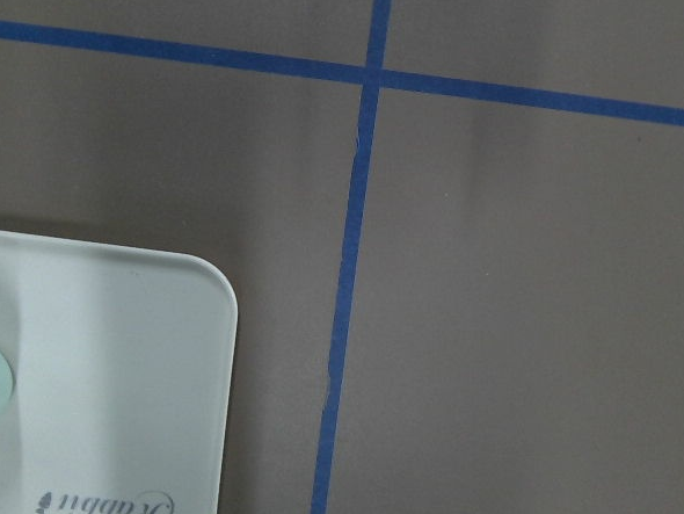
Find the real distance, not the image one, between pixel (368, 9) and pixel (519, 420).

273 millimetres

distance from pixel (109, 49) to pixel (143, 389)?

205 millimetres

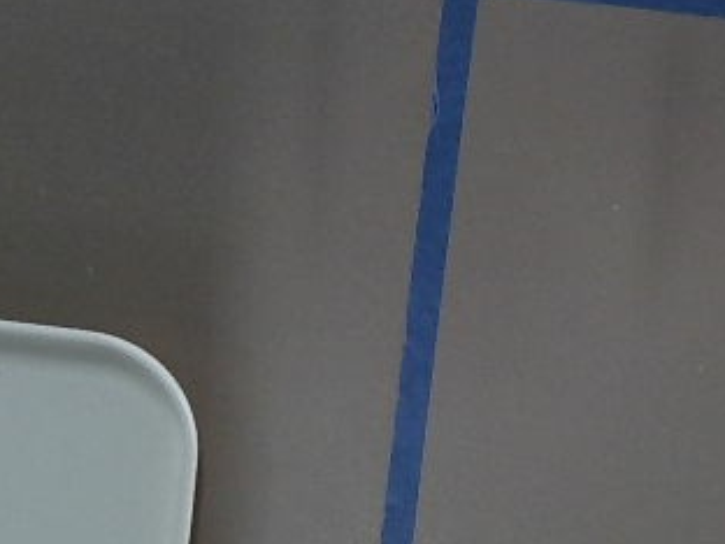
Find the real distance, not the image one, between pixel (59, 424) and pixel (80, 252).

53 millimetres

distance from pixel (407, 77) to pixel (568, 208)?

62 millimetres

